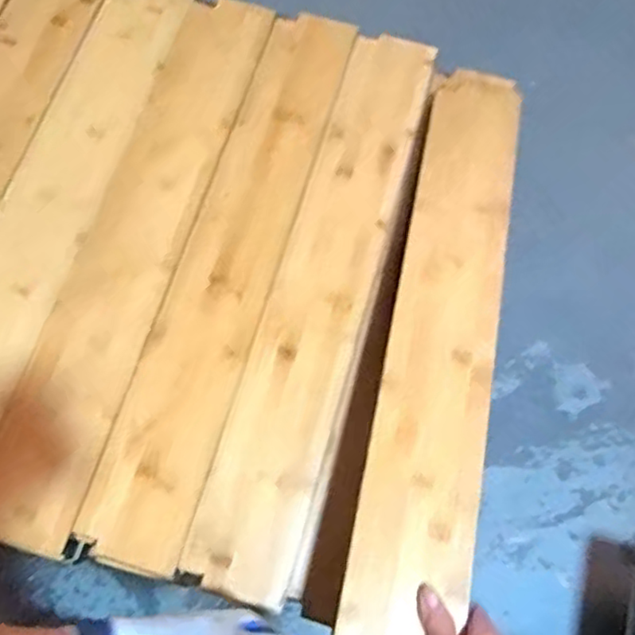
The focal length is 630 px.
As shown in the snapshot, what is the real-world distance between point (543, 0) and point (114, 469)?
1.905 m

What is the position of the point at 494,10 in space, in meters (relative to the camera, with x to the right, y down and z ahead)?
(0.565, -0.978, 2.012)

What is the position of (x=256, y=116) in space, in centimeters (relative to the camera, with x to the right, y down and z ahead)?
(-8.0, -26.4, 82.7)

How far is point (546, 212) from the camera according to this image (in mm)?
1763

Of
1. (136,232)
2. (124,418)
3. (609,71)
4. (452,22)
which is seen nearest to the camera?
(124,418)

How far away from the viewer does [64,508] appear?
2.165ft

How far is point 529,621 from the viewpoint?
1.295 meters

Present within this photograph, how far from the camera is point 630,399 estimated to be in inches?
58.46

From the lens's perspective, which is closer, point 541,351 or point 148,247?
point 148,247

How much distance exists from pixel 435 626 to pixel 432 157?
543 millimetres

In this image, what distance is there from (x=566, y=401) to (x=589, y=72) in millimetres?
995

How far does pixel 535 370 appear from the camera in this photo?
4.892ft

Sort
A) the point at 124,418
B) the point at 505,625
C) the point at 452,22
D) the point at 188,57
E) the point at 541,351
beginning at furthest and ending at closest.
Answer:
the point at 452,22 → the point at 541,351 → the point at 505,625 → the point at 188,57 → the point at 124,418

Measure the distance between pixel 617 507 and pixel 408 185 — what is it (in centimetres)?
101.4

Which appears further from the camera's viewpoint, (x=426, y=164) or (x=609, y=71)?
(x=609, y=71)

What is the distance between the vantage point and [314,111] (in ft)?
2.738

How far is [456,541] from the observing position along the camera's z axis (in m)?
0.599

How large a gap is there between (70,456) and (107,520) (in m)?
0.079

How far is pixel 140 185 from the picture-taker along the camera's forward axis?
2.581ft

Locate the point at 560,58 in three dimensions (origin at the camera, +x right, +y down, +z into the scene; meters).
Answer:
(0.729, -0.776, 1.891)

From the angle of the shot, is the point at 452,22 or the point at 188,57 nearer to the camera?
the point at 188,57

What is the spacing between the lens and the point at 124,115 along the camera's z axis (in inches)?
32.16

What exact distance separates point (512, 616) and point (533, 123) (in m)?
1.351
